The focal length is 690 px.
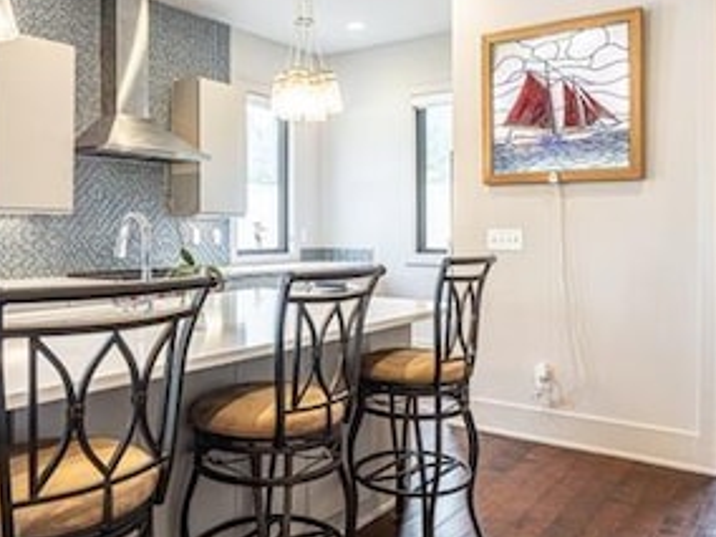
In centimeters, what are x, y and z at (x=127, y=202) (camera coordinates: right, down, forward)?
(-165, -48, 481)

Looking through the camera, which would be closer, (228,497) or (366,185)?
(228,497)

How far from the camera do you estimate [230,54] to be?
568cm

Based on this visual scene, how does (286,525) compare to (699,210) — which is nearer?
(286,525)

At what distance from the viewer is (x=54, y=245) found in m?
4.33

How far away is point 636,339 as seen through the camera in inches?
139

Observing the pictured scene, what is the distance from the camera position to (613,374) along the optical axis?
360cm

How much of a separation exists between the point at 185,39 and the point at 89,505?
461 cm

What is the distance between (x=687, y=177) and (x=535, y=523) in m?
1.75

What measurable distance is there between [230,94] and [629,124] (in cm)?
303

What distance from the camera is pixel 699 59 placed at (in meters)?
3.24

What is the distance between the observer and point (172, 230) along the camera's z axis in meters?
5.18

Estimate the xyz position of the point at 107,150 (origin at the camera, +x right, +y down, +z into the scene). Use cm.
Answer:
(-158, -75, 420)

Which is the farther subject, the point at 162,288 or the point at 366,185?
the point at 366,185

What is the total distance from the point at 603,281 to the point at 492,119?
3.48ft

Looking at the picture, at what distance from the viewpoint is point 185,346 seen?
1.43 m

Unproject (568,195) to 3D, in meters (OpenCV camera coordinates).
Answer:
(1.11, -0.40, 3.68)

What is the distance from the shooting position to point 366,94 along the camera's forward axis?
625 cm

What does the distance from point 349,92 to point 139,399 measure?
5365 millimetres

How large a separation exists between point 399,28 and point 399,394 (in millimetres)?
4134

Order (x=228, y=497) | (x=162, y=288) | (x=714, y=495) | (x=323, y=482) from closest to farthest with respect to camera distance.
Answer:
(x=162, y=288) < (x=228, y=497) < (x=323, y=482) < (x=714, y=495)

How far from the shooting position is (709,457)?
3.36 meters

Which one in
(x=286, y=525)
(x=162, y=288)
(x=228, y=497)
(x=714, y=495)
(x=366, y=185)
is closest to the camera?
(x=162, y=288)
